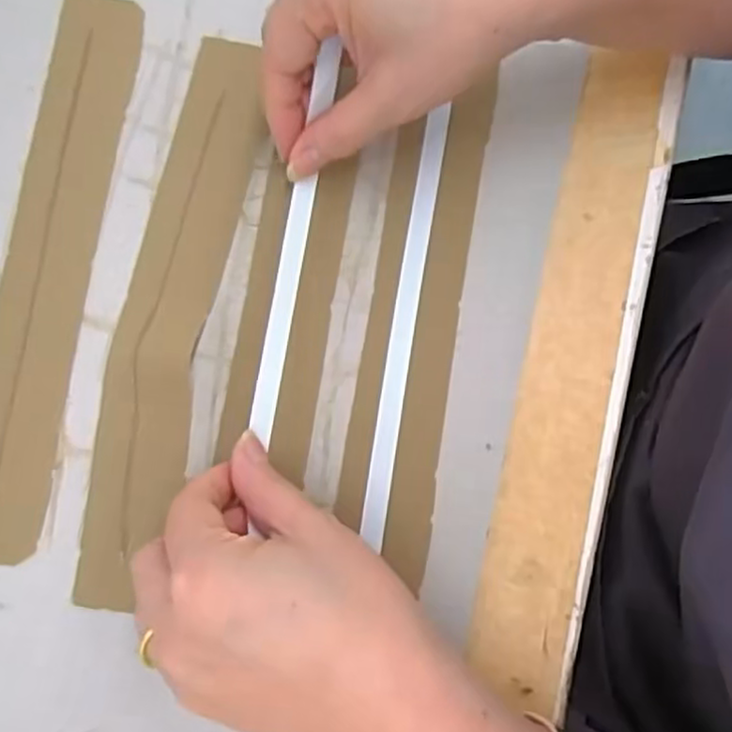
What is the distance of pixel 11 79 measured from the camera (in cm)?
32.7

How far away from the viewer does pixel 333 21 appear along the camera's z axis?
263mm

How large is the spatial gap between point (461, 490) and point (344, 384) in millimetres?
66

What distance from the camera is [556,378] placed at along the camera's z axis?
30.4cm

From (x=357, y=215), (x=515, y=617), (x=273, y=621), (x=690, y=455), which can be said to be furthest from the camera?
(x=357, y=215)

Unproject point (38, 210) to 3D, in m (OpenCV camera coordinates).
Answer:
(-0.147, -0.070, 0.316)

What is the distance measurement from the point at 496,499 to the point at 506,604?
0.04 metres

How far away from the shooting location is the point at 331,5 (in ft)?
0.84

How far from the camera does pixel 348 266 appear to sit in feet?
1.03

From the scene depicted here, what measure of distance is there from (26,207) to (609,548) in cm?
29.7

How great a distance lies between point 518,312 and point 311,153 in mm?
112

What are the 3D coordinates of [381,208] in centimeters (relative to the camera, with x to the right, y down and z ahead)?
(0.7, -7.1, 32.3)

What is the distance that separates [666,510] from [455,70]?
7.32 inches

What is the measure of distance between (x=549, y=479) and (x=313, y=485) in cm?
9.8

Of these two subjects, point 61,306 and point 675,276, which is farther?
point 675,276

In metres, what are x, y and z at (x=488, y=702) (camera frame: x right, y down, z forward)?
(0.038, 0.105, 0.218)

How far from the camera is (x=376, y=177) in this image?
32.3 cm

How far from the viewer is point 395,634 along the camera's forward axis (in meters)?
0.22

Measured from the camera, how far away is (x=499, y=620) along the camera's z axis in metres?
0.28

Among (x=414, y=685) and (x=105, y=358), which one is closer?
(x=414, y=685)

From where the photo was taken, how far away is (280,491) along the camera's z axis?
25.9 centimetres

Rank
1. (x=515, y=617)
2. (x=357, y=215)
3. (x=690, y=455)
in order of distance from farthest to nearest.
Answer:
(x=357, y=215)
(x=515, y=617)
(x=690, y=455)

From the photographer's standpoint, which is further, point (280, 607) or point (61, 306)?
point (61, 306)
